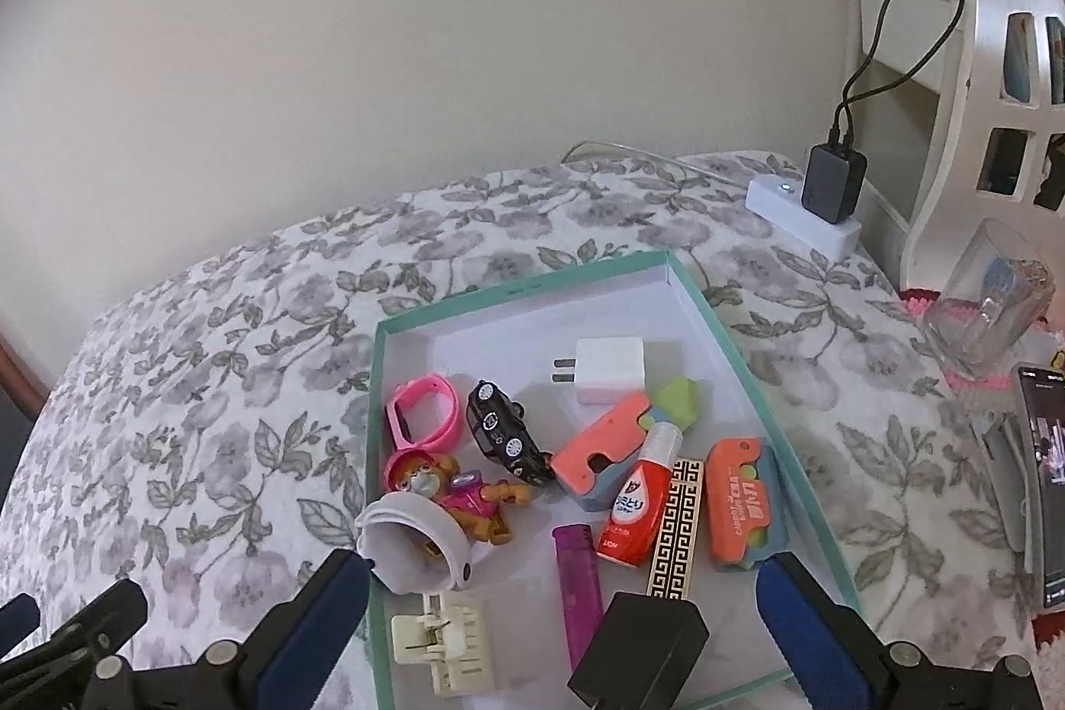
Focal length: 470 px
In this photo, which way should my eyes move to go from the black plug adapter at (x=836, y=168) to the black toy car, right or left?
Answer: Left.
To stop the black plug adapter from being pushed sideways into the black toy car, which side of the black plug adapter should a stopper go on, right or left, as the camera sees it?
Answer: Left.
